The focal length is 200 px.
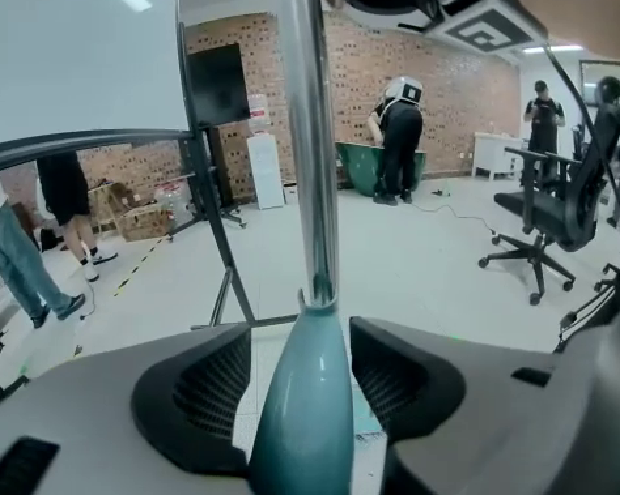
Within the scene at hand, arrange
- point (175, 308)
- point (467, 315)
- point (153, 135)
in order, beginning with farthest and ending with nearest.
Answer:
point (175, 308), point (467, 315), point (153, 135)

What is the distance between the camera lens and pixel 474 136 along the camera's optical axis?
2542mm

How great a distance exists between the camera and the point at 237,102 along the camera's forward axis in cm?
134.9

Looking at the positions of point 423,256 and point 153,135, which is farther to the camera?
point 423,256

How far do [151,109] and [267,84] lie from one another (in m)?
2.264

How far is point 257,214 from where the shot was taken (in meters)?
2.086

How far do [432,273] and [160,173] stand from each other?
118.73 inches

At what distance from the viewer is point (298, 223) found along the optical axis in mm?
1790

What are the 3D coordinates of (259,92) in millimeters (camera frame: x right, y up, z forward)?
(-574, 1788, 1814)

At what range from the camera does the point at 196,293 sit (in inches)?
41.93

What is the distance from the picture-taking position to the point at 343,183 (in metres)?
2.555

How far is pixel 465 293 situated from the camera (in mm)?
881

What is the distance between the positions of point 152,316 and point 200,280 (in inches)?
14.62

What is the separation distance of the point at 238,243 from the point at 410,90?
220.2cm

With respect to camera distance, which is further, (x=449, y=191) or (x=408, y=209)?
(x=449, y=191)

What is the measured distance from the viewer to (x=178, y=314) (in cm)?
92.4

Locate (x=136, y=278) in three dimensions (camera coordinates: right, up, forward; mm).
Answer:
(-1296, -267, 1183)
